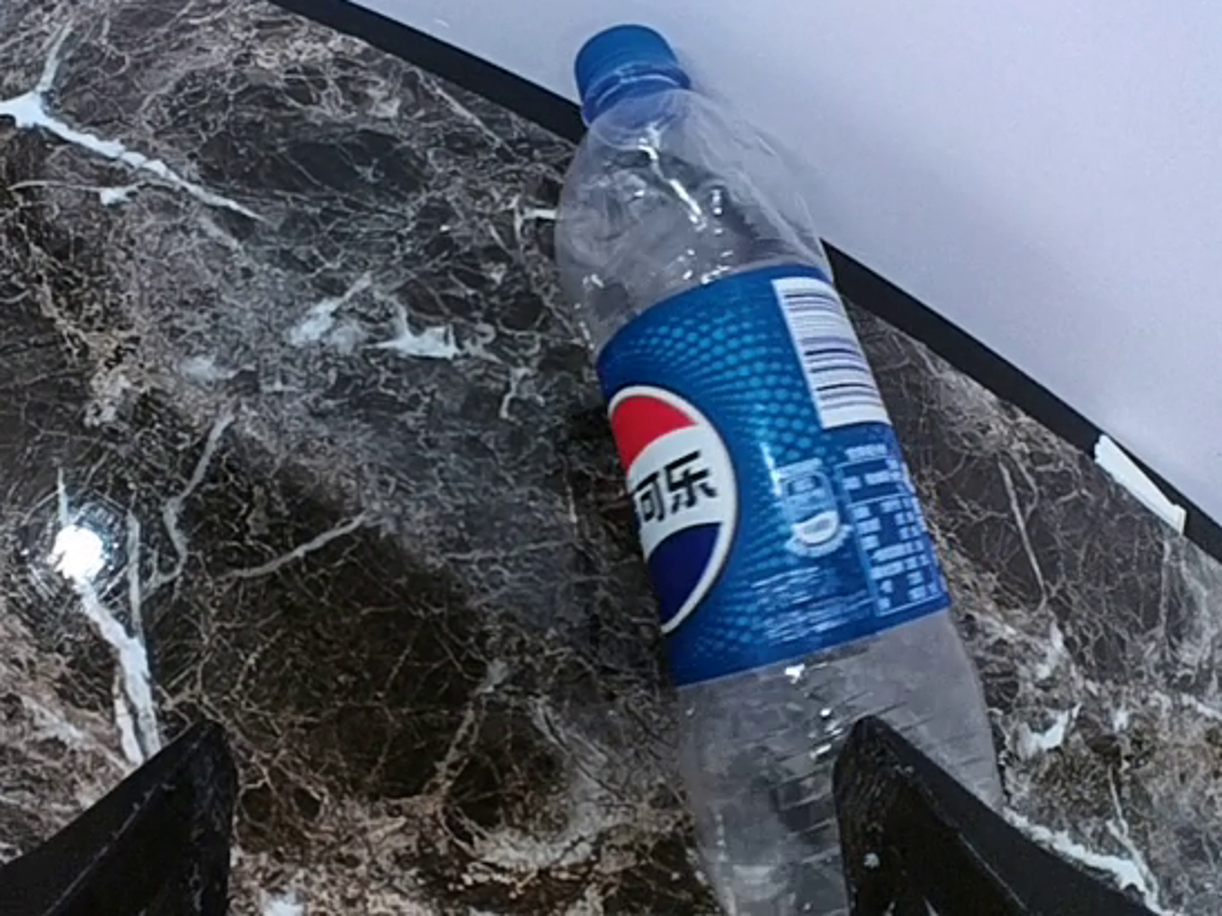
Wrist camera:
Operator: A hand reaching in from which edge of the photo is less likely to knock the Pepsi bottle at (x=800, y=586), left or right?
Robot: left
Operator: Sorting by position in the frame with the highest in the image listed first, which of the white barcode or the blue cap at (x=626, y=61) comes first?
Robot: the blue cap
Operator: Which way would a fan aimed from the blue cap at (x=626, y=61) at the white barcode push the air, left or right as seen by the camera?
Robot: right
Operator: If pixels are streamed from the bottom row upward, does the blue cap at (x=626, y=61) arrive after the white barcode?
Robot: yes
Operator: For the longest reach from an image edge to the white barcode, should the arm enter from the right or left edge?
Robot: left
